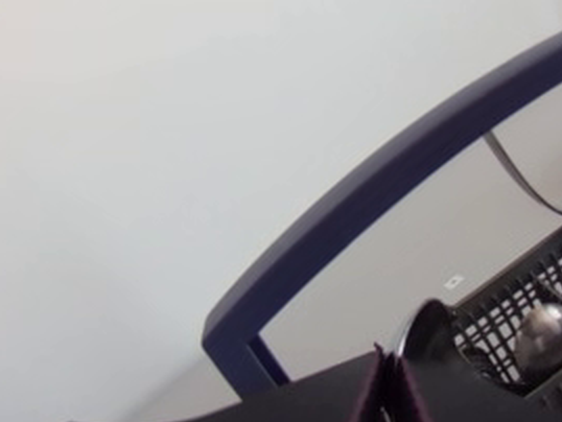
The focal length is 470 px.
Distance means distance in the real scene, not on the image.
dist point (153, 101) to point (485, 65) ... 527 mm
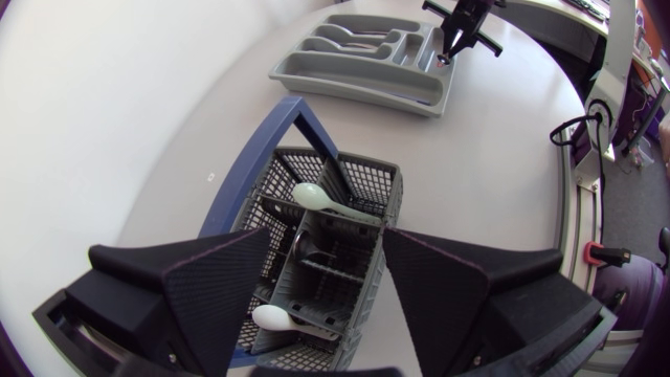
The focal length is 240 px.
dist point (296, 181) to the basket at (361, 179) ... 95 mm
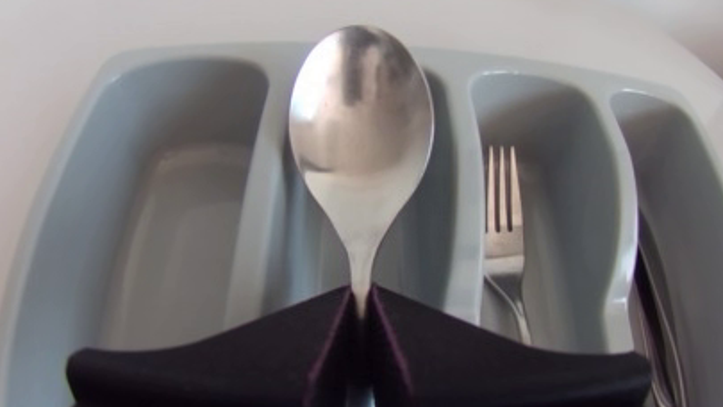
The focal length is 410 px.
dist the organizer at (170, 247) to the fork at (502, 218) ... 146 mm
